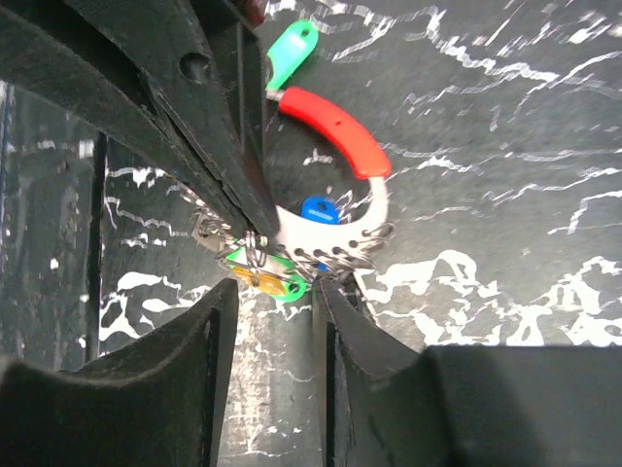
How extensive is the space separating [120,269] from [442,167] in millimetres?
196

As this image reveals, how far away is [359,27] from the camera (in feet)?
0.834

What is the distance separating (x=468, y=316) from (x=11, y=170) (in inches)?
11.46

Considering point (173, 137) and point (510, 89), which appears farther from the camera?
point (510, 89)

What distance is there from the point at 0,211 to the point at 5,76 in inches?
8.07

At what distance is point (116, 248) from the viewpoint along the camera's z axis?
9.77 inches

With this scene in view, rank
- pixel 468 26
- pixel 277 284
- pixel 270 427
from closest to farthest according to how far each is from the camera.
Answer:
1. pixel 277 284
2. pixel 270 427
3. pixel 468 26

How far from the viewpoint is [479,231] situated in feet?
0.764

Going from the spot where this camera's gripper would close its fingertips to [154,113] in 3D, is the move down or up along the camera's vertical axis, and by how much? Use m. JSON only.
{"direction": "up", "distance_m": 0.055}

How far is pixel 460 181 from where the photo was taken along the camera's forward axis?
237 mm

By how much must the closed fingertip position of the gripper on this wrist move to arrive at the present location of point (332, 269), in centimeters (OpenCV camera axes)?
(2.3, -0.3, 3.8)

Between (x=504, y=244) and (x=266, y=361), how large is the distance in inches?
5.69

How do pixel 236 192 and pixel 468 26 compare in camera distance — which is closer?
pixel 236 192

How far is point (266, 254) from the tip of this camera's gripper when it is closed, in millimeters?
34

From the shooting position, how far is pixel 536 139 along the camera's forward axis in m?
0.237

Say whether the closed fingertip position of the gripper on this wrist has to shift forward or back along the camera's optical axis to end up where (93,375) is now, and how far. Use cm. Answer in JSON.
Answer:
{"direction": "back", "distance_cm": 8.4}

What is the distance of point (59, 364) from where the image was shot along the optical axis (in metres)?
0.245

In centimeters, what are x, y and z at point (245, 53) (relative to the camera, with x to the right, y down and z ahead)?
(-2.6, -7.0, 16.4)

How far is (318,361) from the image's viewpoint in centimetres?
14.5

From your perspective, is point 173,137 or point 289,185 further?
point 289,185

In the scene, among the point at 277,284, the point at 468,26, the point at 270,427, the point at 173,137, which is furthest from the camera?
the point at 468,26

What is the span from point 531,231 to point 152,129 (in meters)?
0.199

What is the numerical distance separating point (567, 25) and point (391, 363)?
0.257 metres

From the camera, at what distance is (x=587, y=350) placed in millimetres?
35

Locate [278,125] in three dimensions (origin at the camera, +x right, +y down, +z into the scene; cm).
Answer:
(-2.0, -6.4, 25.0)

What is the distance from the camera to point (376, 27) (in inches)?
9.97

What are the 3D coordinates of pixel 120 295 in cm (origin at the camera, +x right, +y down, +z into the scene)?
(-11.3, 3.6, 24.4)
